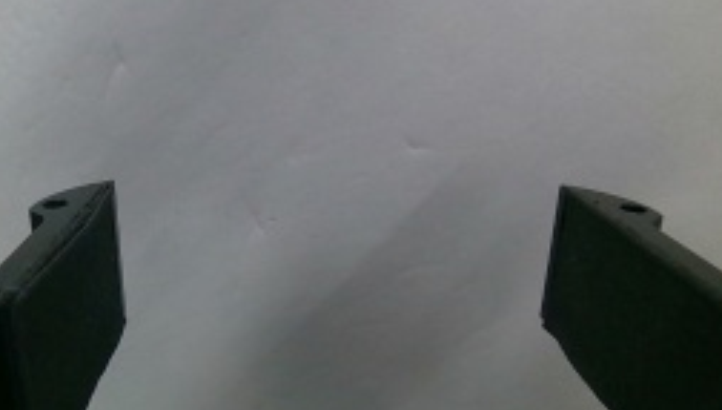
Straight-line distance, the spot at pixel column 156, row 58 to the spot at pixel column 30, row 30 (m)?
It's about 0.028m.
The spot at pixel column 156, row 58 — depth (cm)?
Roughly 12.2cm from the viewpoint.
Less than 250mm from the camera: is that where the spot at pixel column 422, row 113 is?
Yes
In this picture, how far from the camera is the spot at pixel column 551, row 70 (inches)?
Maybe 4.9in.
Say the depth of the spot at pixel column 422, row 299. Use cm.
It's about 13.3cm away.
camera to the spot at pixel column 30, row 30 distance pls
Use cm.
Around 12.0cm.
